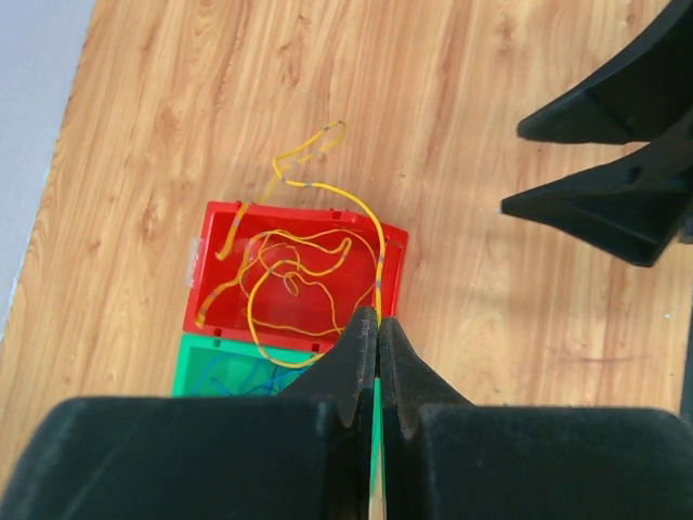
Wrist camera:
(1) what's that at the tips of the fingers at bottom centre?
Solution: It's a yellow cord with greyish marks along it.
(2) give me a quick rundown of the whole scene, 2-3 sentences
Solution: A black gripper at the bottom is over a wood-grain surface, with a yellow cord at its fingertips. The cord loops over a red bin holding more yellow cord, and a green bin with blue strands sits just below it. Another pair of black gripper fingers comes in from the right.
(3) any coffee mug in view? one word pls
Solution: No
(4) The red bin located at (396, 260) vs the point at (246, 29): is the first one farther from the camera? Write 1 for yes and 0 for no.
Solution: 0
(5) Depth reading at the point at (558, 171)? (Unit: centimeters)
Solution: ~43.8cm
